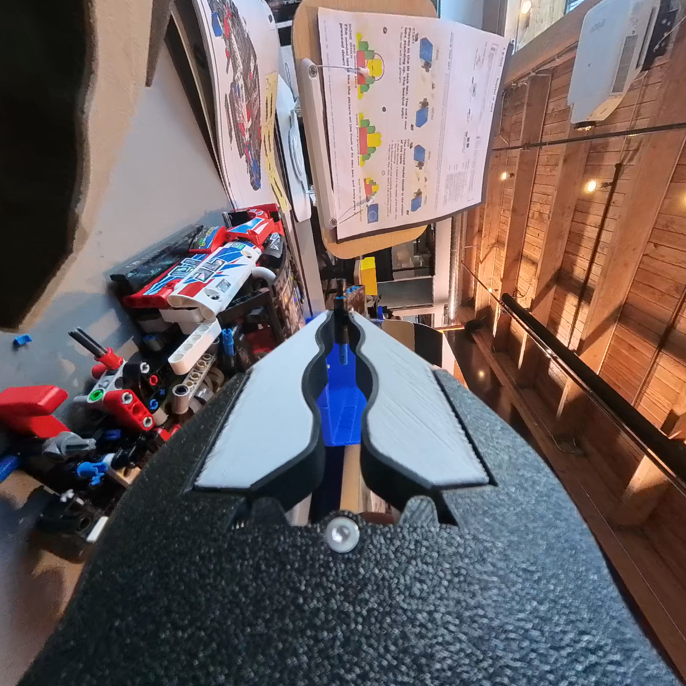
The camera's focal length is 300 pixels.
What distance separates the point at x=640, y=468 from the camera?
A) 6.3ft B) 9.5ft C) 14.4ft
-> B) 9.5ft
Looking from the camera, how much further away is the point at x=586, y=285 than the point at x=643, y=364?
A) 1.2ft B) 2.4ft C) 9.7ft D) 4.8ft
-> B) 2.4ft
what depth is the point at x=603, y=277 at
A) 21.5ft B) 7.2ft C) 10.4ft D) 15.0ft
-> C) 10.4ft
Where along the depth axis is the point at x=643, y=219, counting from the camera?
A) 9.3ft B) 27.1ft C) 15.9ft
-> A) 9.3ft
Answer this for the image: the point at x=243, y=675 closer to the camera than the point at x=623, y=502?
A) No B) Yes
-> B) Yes
